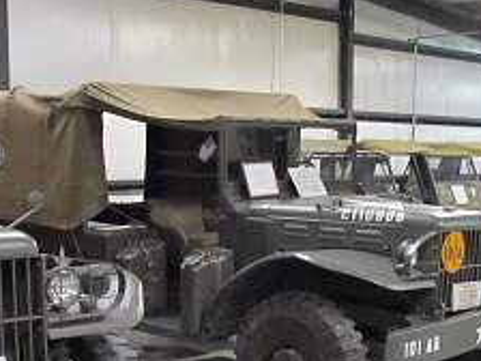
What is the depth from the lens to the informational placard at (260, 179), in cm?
558.2
